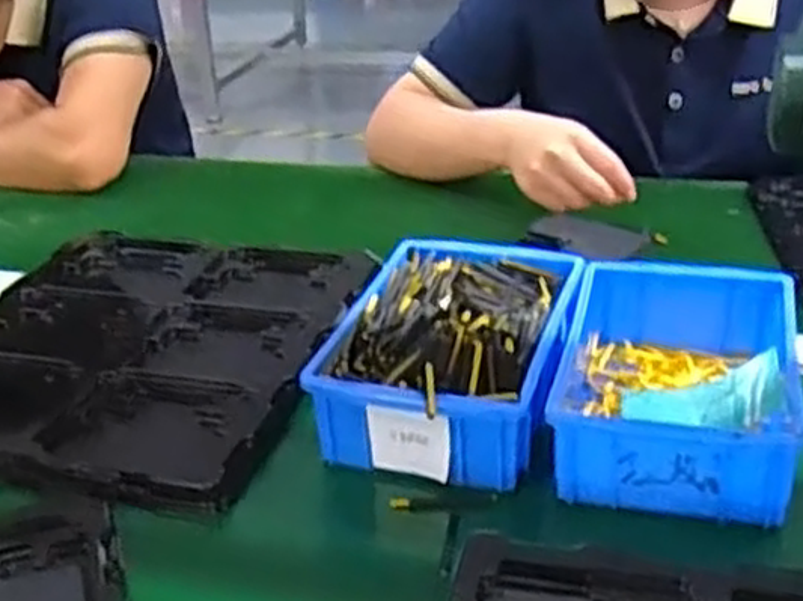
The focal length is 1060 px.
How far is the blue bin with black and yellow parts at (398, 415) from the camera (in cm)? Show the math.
Endpoints: (300, 374), (542, 415)
Actual span ≈ 16.0 cm
Span in the image = sqrt((542 - 300)^2 + (415 - 374)^2) = 245 px
Distance from the camera = focal length * actual span / span in the image = 1060 * 16.0 / 245 = 69.2 cm
